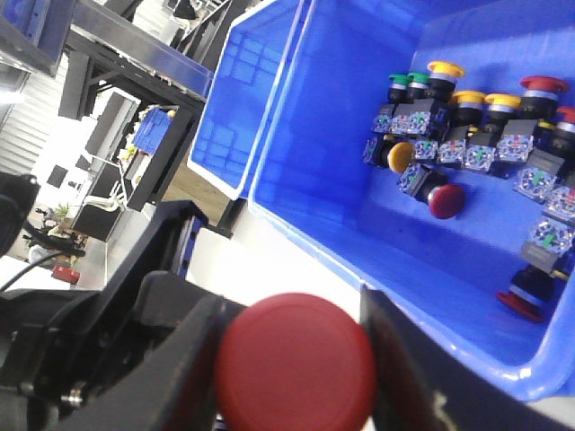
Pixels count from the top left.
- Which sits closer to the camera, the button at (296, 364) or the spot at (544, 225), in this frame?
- the button at (296, 364)
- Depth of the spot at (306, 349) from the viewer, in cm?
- about 9.6 centimeters
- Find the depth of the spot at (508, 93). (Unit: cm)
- about 44.5 centimeters
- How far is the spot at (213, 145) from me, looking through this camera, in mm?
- about 975 millimeters
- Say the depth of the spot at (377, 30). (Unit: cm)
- about 57.4 centimeters
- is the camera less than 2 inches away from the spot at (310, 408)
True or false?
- false
